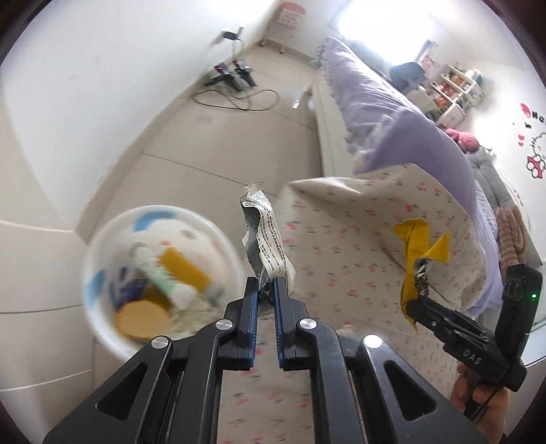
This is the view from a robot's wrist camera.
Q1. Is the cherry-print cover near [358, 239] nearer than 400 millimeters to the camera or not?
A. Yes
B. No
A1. A

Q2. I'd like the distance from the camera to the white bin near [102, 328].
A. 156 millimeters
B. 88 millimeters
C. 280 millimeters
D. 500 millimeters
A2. A

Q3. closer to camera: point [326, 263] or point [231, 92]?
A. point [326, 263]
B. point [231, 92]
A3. A

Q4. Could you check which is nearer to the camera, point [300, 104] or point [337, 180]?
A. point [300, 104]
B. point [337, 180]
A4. B

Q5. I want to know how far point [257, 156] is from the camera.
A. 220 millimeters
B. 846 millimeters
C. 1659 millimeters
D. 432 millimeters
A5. B

